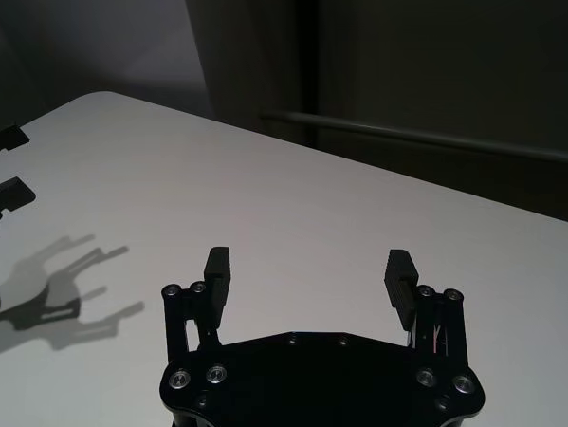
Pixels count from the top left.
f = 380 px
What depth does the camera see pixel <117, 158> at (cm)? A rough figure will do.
53 centimetres
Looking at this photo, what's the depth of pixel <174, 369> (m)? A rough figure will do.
0.11 metres
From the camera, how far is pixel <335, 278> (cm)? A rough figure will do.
35 centimetres
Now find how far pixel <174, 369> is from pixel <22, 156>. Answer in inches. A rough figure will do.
24 inches
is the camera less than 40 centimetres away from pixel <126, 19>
nope
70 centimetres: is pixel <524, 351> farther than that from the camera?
nope
